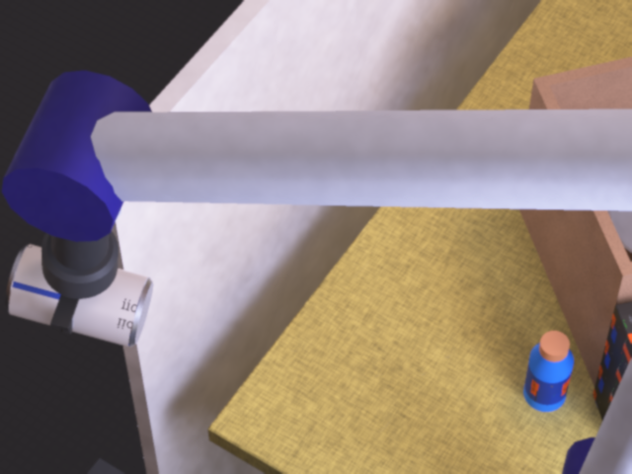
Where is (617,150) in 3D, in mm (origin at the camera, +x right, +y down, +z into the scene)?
(203, -58, 1181)

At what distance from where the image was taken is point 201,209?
1.78 meters

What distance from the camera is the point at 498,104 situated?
2122 millimetres

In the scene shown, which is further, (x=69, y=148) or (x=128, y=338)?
(x=128, y=338)

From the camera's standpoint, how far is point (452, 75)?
90.34 inches

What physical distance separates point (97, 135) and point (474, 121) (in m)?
0.30

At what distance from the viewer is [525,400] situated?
1.89 metres

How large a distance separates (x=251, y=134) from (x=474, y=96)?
872 mm

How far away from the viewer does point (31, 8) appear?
309.3 cm

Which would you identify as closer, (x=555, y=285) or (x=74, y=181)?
(x=74, y=181)

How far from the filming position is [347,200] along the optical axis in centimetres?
128.4

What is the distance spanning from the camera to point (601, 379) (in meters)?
1.84

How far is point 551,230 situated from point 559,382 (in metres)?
0.18

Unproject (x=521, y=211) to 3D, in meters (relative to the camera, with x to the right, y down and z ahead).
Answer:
(0.237, -0.029, 2.024)

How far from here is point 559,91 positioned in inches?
73.55

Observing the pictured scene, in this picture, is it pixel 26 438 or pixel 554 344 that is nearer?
pixel 554 344

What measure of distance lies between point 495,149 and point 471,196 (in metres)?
0.04

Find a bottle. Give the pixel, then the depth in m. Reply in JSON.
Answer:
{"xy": [548, 372], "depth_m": 1.820}
